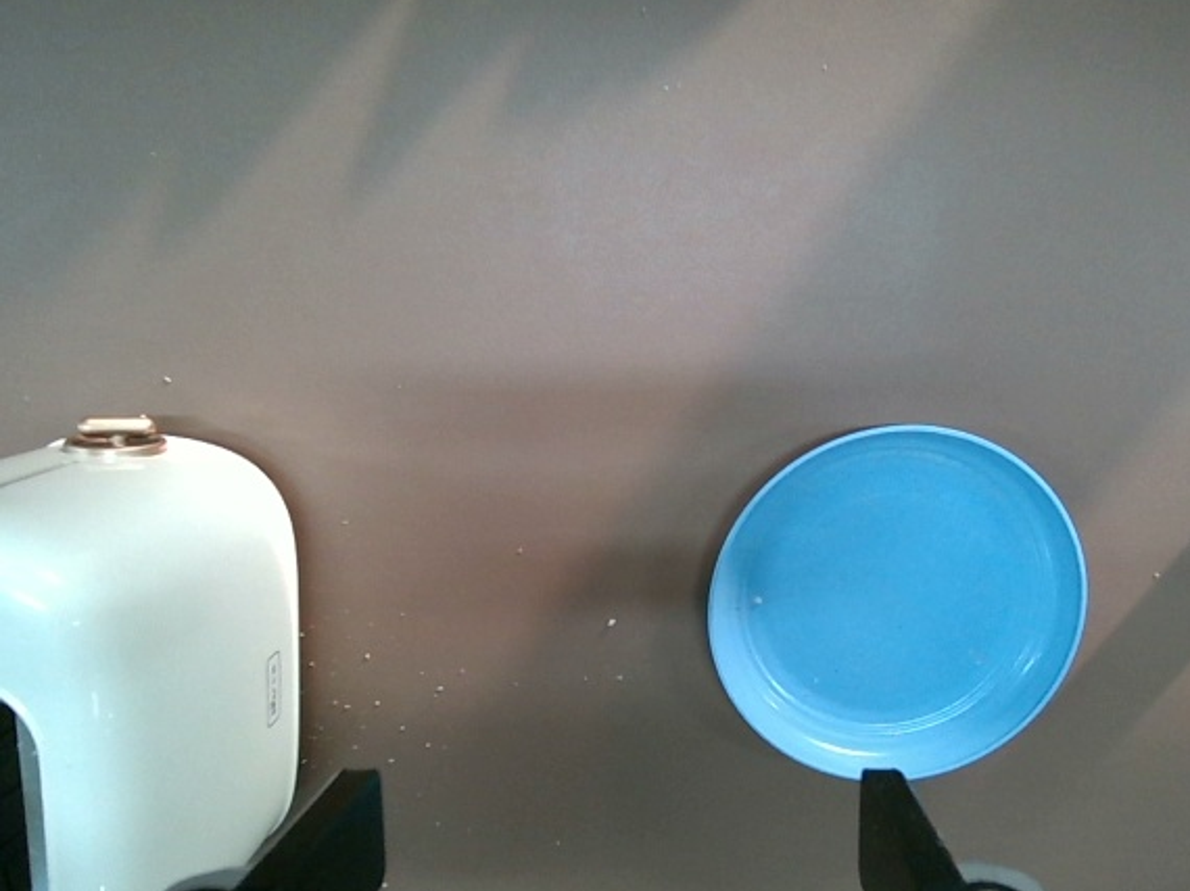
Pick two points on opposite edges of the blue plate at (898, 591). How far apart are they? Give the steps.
Physical span: about 19.8 cm
Edge pixels: (710, 601), (1084, 601)
Span in pixels = 1084 - 710 = 374 px
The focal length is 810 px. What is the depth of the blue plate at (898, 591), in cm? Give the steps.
Depth = focal length * physical span / span in pixels = 810 * 19.8 / 374 = 42.9 cm
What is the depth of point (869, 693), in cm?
45.5
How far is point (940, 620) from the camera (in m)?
0.445
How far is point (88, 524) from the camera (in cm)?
29.2
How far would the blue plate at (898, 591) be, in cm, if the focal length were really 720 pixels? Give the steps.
Depth = focal length * physical span / span in pixels = 720 * 19.8 / 374 = 38.1 cm
